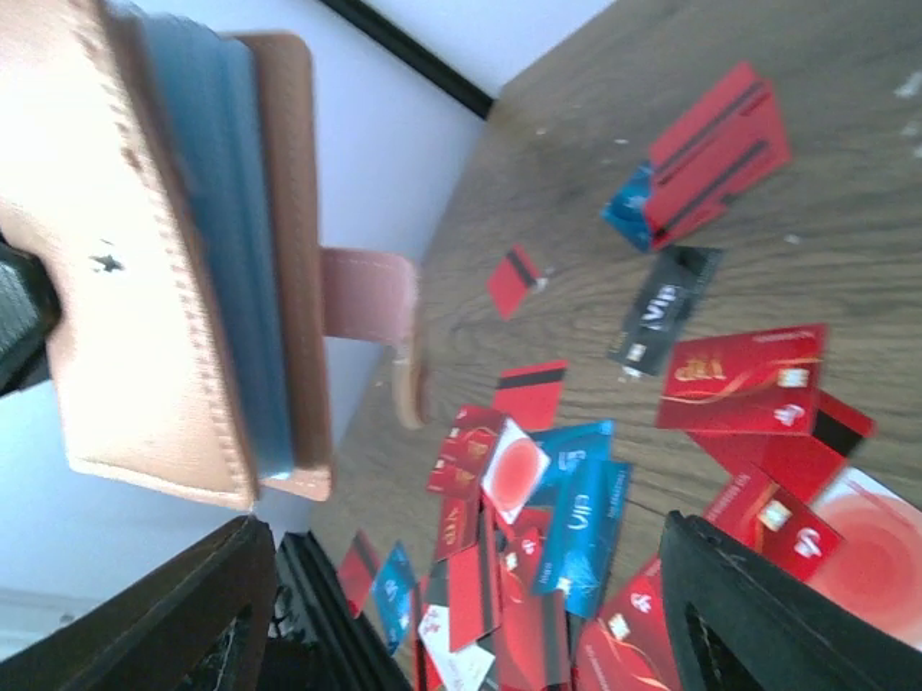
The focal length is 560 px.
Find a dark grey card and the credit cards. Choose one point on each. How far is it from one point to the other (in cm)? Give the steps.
Dark grey card: at (663, 305), depth: about 35.1 cm
Credit cards: at (576, 534), depth: about 32.5 cm
Difference across the image: about 14.7 cm
Depth difference = 35.1 - 32.5 = 2.6 cm
Straight-line distance = sqrt(difference across the image^2 + depth difference^2) = sqrt(14.7^2 + 2.6^2) = 14.9 cm
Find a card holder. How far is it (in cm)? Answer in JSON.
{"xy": [137, 288], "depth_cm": 10.8}
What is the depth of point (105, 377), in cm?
12.5
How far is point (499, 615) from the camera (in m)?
0.349
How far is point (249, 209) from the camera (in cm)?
11.3
